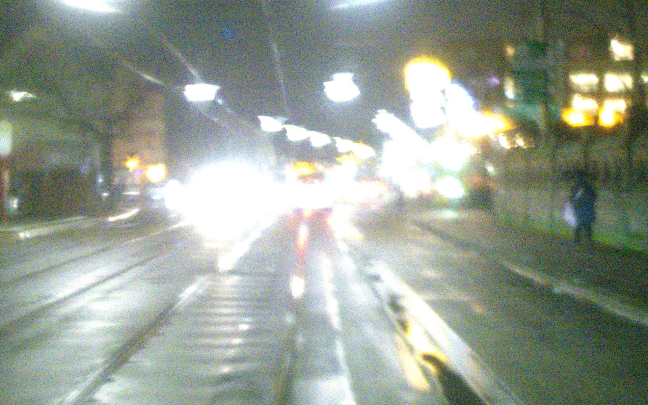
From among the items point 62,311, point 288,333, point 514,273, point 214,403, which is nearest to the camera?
point 214,403

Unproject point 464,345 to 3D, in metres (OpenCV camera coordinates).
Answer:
(1.39, 1.42, 11.27)

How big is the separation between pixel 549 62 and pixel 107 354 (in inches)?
935

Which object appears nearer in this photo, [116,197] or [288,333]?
[288,333]

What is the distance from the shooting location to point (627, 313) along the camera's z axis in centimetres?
1404

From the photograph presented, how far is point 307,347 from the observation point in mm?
10861

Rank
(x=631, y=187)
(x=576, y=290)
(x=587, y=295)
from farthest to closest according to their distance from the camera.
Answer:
(x=631, y=187), (x=576, y=290), (x=587, y=295)

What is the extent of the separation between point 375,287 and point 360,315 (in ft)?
11.9

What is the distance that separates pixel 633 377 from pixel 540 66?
2354 centimetres

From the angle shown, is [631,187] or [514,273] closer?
[514,273]

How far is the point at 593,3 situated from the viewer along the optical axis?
29.6 metres

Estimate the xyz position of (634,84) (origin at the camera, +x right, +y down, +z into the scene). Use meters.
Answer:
(8.55, -3.09, 31.59)

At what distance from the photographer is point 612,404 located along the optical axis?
843 cm

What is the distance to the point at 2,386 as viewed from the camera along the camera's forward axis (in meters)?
8.71

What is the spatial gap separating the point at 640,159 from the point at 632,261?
6.95 ft

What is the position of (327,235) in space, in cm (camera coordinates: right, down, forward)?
(27, 172, 5338)

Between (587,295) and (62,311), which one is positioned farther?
(587,295)

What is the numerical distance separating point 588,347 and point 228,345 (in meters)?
3.55

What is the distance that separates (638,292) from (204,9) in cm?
2176

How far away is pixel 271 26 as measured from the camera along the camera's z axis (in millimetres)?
35304

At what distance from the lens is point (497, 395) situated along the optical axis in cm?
869

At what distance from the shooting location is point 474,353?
35.5ft

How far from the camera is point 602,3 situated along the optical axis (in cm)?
2944
